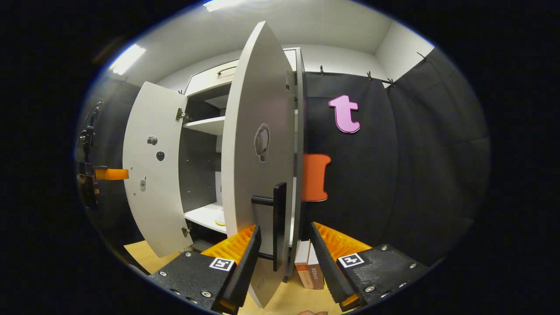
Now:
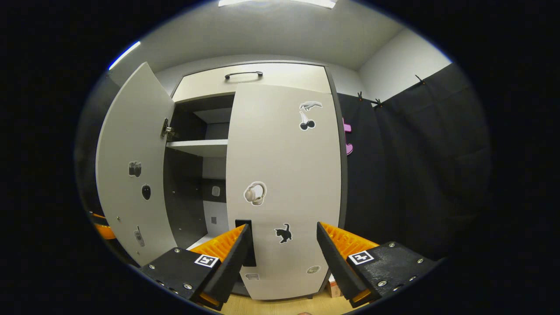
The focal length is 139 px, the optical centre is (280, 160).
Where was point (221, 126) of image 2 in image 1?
hidden
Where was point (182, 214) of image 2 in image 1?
[193, 179]
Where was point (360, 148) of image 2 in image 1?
[368, 126]
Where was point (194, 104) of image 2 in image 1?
[203, 95]
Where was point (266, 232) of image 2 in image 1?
hidden
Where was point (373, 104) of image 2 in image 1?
[386, 83]
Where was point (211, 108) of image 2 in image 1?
[216, 96]
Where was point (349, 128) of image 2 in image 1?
[355, 106]
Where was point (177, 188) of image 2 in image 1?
[191, 158]
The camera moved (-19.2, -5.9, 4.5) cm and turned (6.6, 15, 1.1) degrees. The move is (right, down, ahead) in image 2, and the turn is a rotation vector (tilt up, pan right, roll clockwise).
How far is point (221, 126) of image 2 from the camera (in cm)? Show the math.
Same point in image 1: hidden, so can't triangulate
Estimated depth: about 61.4 cm
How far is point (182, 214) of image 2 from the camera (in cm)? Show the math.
Same point in image 1: (193, 179)
Lens distortion: too large to triangulate
Estimated depth: about 40.4 cm
